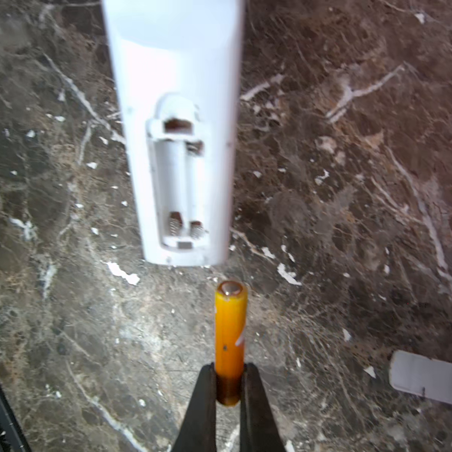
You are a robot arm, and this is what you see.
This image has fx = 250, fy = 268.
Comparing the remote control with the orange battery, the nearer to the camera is the orange battery.
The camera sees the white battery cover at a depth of 6.9 inches.
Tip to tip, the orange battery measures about 1.7 inches.
